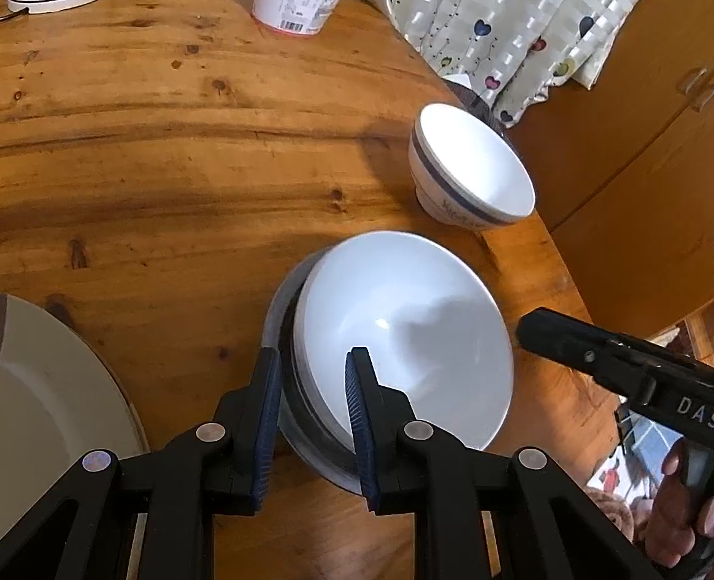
Say the depth of the point at (576, 346).
approximately 0.145 meters

Say the depth of the point at (547, 385).
approximately 0.275 meters

Say the depth of the point at (326, 489).
approximately 0.170 meters

